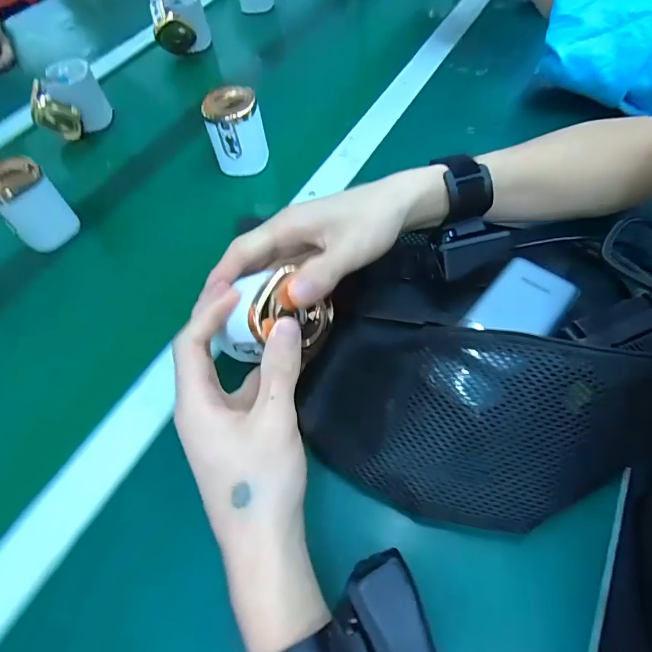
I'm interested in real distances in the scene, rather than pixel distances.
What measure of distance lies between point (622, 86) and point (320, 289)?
406 mm

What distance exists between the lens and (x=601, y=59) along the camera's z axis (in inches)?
15.85

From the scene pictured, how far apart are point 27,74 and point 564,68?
0.775 m

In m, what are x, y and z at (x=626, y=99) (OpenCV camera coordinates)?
(0.309, -0.233, 0.423)

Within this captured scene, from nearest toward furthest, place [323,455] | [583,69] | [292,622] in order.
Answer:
[292,622], [323,455], [583,69]

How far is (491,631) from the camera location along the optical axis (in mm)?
251

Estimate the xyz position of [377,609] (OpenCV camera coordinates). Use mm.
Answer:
(24, 134, 201)

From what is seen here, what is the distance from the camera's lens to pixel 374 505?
279 millimetres

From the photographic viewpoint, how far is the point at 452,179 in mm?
299

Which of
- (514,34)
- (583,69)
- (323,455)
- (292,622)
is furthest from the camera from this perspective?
(514,34)

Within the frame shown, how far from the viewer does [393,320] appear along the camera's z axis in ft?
1.097

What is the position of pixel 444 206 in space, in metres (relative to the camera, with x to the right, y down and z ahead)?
(0.088, -0.089, 0.308)

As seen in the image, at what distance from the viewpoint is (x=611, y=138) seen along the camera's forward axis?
1.042 ft

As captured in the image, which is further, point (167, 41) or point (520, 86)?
point (167, 41)

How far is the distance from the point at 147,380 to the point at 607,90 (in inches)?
20.78

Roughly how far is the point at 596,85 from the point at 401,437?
0.413 meters

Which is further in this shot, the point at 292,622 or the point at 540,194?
the point at 540,194

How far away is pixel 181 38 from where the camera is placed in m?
0.587

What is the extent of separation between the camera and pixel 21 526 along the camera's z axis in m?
0.301

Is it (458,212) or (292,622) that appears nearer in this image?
(292,622)

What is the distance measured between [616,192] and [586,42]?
19.3cm

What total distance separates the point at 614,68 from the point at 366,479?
1.499 feet

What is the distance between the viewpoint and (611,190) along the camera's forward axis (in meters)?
0.321
